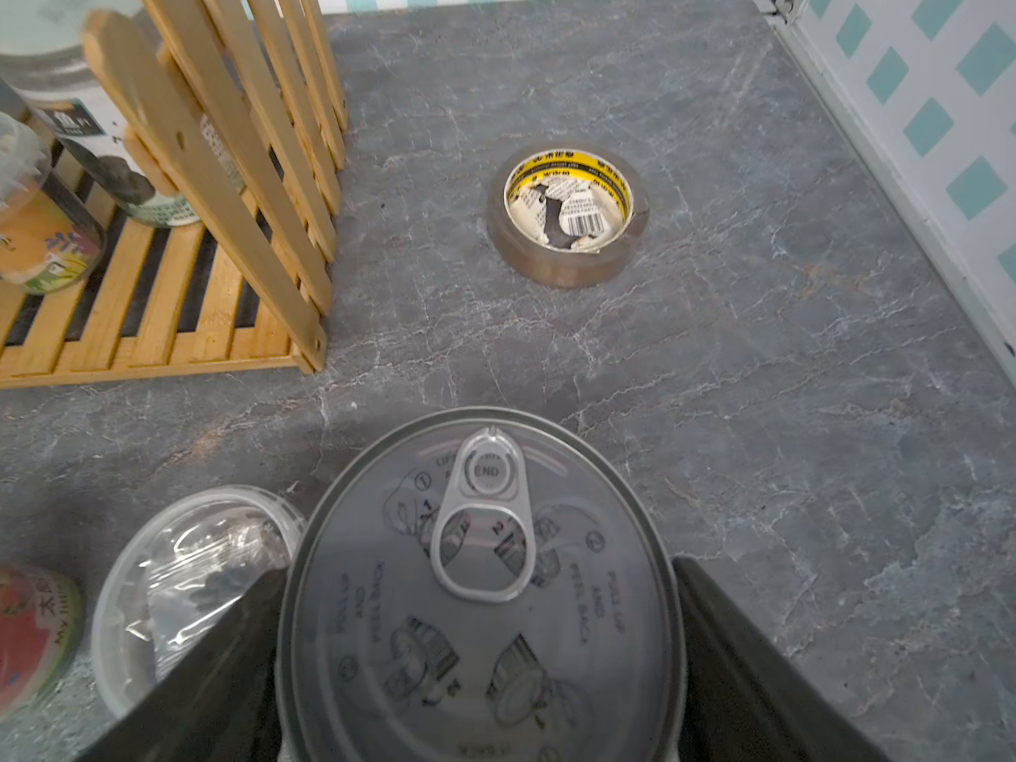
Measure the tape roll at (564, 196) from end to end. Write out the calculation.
Real size ≈ 9.8 cm
Edge pixels: (492, 178), (635, 246)
Size in the image = sqrt((635 - 492)^2 + (246 - 178)^2) = 158 px
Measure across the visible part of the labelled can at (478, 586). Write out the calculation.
Real size ≈ 7.6 cm
Edge pixels: (288, 586), (675, 586)
Size in the image = 675 - 288 = 387 px
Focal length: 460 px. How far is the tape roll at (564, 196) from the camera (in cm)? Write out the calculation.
Depth = focal length * real size / size in the image = 460 * 9.8 / 158 = 28.5 cm
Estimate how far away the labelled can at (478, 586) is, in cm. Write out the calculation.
Depth = focal length * real size / size in the image = 460 * 7.6 / 387 = 9.0 cm
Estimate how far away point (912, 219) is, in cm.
30.3
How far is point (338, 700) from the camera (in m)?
0.082
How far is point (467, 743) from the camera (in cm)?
7.9
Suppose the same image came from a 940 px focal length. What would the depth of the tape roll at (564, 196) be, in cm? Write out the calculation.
Depth = focal length * real size / size in the image = 940 * 9.8 / 158 = 58.3 cm
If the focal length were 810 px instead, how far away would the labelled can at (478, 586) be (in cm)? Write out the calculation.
Depth = focal length * real size / size in the image = 810 * 7.6 / 387 = 15.9 cm
